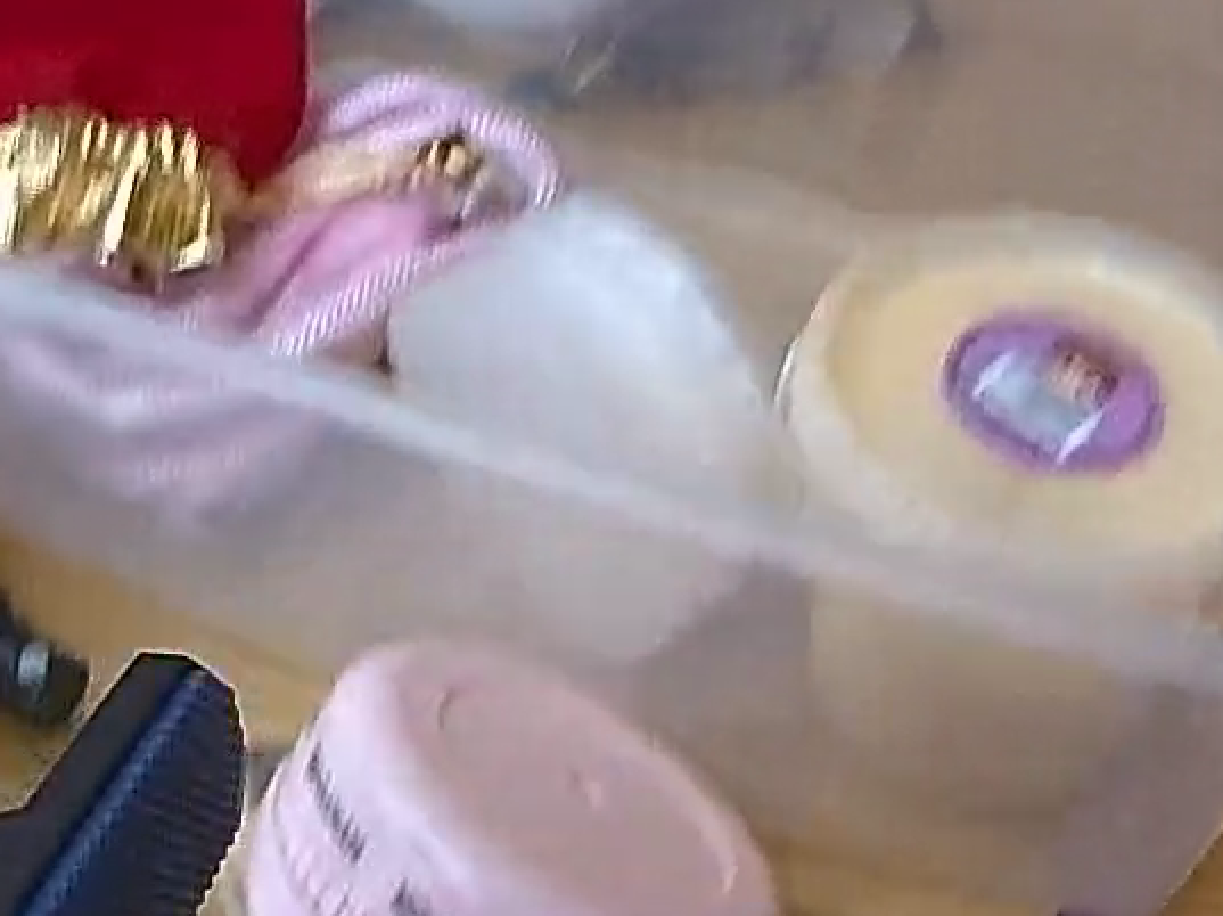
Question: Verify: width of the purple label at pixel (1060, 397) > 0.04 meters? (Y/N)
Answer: N

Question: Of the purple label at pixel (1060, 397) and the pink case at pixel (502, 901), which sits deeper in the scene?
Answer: the purple label

